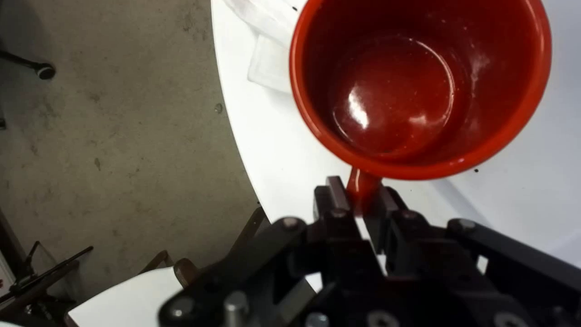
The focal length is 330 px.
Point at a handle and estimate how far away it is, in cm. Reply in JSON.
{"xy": [364, 184], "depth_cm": 15.0}
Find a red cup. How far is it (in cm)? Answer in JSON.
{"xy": [420, 71], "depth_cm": 16.2}
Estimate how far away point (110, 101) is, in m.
1.337
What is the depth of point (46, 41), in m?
1.396
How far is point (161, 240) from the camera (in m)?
1.398
